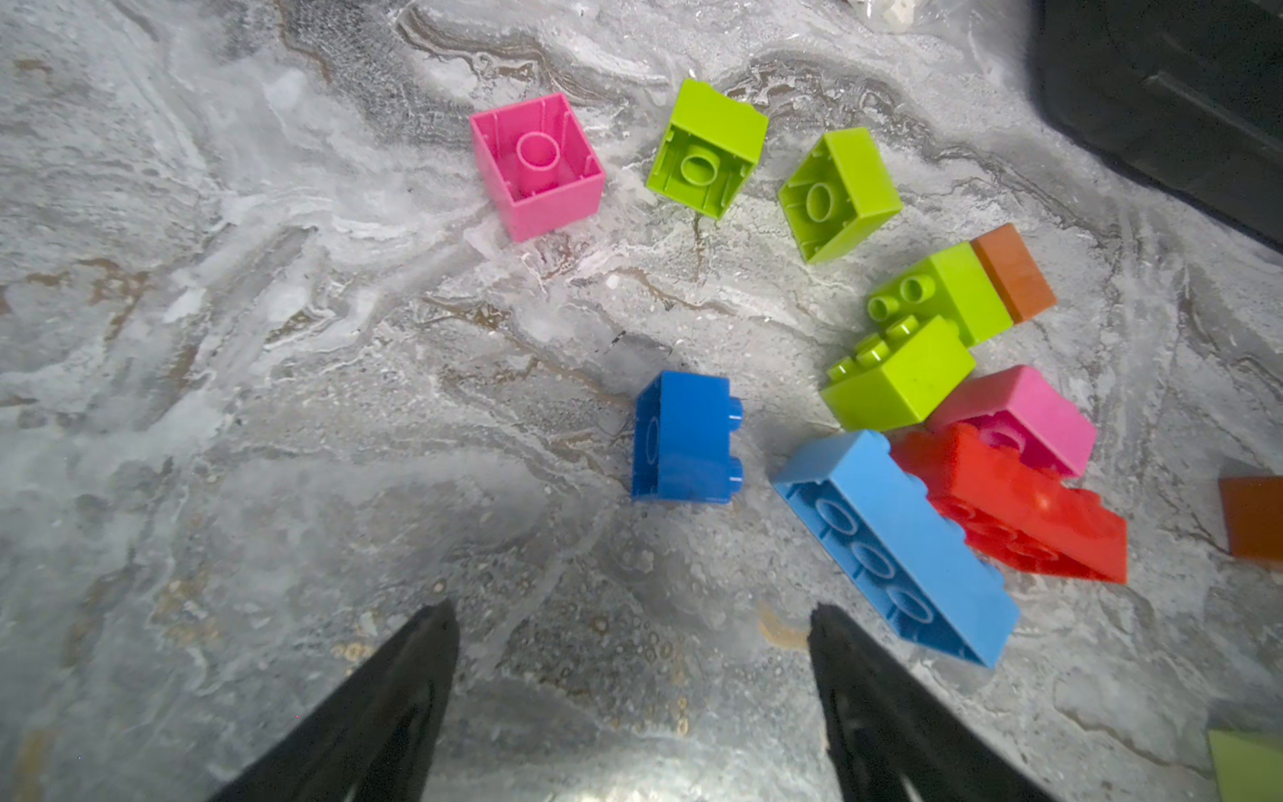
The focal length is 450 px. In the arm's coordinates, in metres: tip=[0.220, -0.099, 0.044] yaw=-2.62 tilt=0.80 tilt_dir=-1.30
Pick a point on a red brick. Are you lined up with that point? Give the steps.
Red brick: pixel (1021, 513)
Going straight down, the gripper lands at: (599, 603)
Offset right in the picture ≈ 0.122 m
Offset up in the picture ≈ 0.023 m
Picture right, in the arm's axes = (cos(yaw), sin(yaw)) = (cos(-2.62), sin(-2.62)) = (-0.867, -0.498)
Picture up, in the arm's axes = (-sin(yaw), cos(yaw)) = (0.498, -0.867)
Move = offset right × picture right + offset up × picture up = 0.122 × (-0.867, -0.498) + 0.023 × (0.498, -0.867) = (-0.094, -0.081) m
Goal = tip + move = (0.220, -0.099) + (-0.094, -0.081) = (0.126, -0.180) m
Distance to move = √((-0.094)² + (-0.081)²) = 0.124 m
Lined up (within 0.02 m)? 0.124 ≥ 0.02, so no
